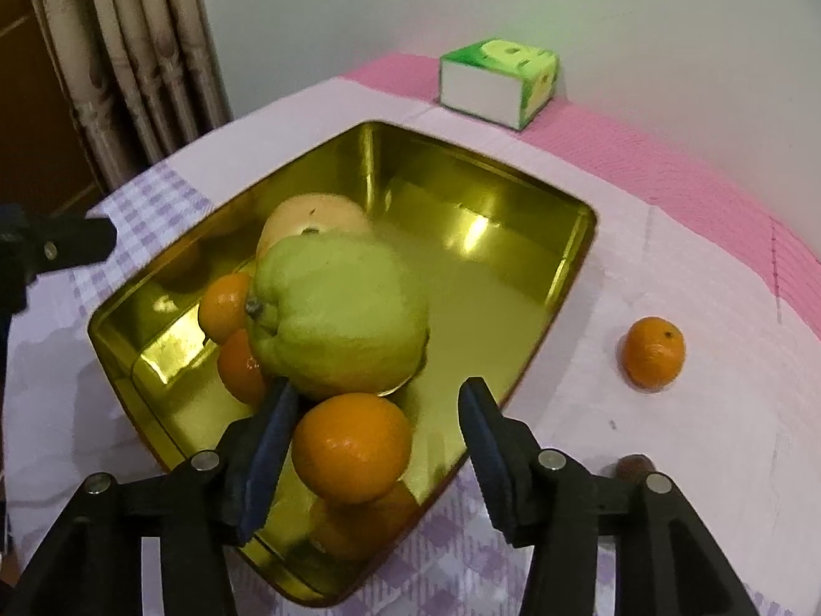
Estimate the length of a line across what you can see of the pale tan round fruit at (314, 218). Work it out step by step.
Actual span: about 5.3 cm
Opposite edges: (262, 231), (360, 207)
Span in the image = sqrt((360 - 262)^2 + (231 - 207)^2) = 101 px
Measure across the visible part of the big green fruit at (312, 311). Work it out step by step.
Actual span: about 6.3 cm
Opposite edges: (247, 315), (428, 304)
Span in the image = sqrt((428 - 247)^2 + (315 - 304)^2) = 181 px
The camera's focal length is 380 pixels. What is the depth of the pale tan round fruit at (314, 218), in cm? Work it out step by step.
Depth = focal length * actual span / span in the image = 380 * 5.3 / 101 = 19.9 cm
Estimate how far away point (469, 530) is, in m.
0.138
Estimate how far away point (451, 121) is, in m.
0.354
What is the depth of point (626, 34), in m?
0.282
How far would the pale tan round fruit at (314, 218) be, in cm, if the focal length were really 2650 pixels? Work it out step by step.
Depth = focal length * actual span / span in the image = 2650 * 5.3 / 101 = 139.1 cm
